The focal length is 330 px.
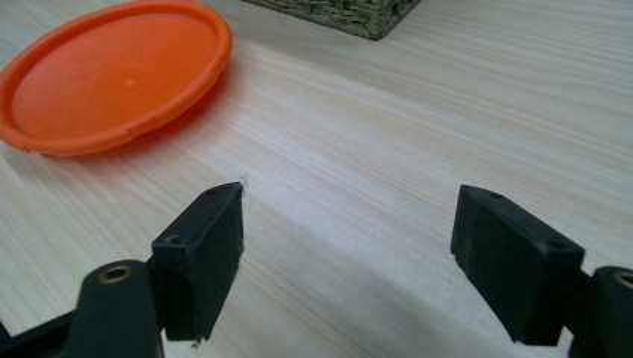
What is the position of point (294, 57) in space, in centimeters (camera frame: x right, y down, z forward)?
(-1.4, -8.6, 22.8)

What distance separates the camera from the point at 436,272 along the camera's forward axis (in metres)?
0.135

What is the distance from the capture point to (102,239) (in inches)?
6.34

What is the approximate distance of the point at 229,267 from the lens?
3.43 inches

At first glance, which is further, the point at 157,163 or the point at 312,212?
the point at 157,163

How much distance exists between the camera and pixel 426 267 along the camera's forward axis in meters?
0.137

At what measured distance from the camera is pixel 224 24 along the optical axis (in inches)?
8.64

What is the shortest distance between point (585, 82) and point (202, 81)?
0.728 ft

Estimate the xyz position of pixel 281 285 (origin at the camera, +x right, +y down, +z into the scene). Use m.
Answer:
(-0.014, 0.045, 0.139)

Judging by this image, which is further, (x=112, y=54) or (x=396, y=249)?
(x=112, y=54)

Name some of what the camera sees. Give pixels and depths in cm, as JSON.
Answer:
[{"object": "plate", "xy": [112, 79], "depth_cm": 22.2}, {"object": "basket", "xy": [359, 15], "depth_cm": 22.1}]

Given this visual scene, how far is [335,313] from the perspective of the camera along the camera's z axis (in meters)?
0.130

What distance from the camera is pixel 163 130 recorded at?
19.9 centimetres

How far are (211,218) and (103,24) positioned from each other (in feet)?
0.828

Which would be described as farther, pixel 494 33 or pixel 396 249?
pixel 494 33

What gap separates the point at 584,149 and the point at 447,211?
80 millimetres

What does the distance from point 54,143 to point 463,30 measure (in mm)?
262

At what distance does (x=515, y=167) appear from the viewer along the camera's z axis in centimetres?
15.9
